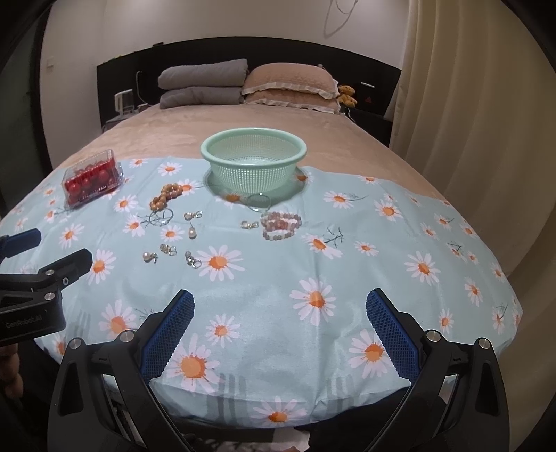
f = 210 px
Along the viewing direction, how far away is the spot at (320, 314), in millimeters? 232 mm.
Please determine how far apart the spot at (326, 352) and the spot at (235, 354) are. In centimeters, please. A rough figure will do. 10 cm.
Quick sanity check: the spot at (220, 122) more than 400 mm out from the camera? Yep.
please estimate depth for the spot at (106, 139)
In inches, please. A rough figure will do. 26 in.
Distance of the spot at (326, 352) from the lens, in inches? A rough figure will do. 8 in.
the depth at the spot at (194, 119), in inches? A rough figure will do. 33 in.
